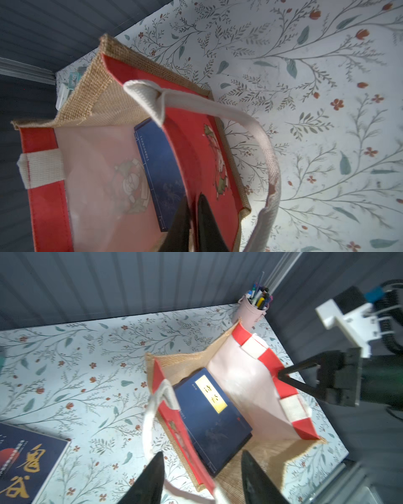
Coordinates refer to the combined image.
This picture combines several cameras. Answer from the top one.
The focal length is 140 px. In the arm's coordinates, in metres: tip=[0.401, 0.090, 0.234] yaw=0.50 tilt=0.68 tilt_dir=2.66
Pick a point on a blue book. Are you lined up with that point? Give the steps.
Blue book: pixel (161, 166)
Where the gripper would land, going straight down: (209, 190)
Offset right in the picture ≈ -0.129 m
Offset up in the picture ≈ -0.008 m (as if seen from straight overhead; perspective puts the point's pixel above the landing spot)
Picture right, in the arm's axes = (cos(yaw), sin(yaw)) = (cos(0.50), sin(0.50)) = (0.878, 0.479)
Picture up, in the arm's axes = (-sin(yaw), cos(yaw)) = (-0.479, 0.878)
Move = offset right * picture right + offset up * picture up = -0.129 * (0.878, 0.479) + (-0.008) * (-0.479, 0.878) = (-0.109, -0.069) m
Target = tip + move = (0.401, 0.090) + (-0.109, -0.069) = (0.292, 0.021) m
Distance to move = sqrt((-0.109)^2 + (-0.069)^2) = 0.129 m
Lined up (within 0.02 m)? 0.129 >= 0.02, so no
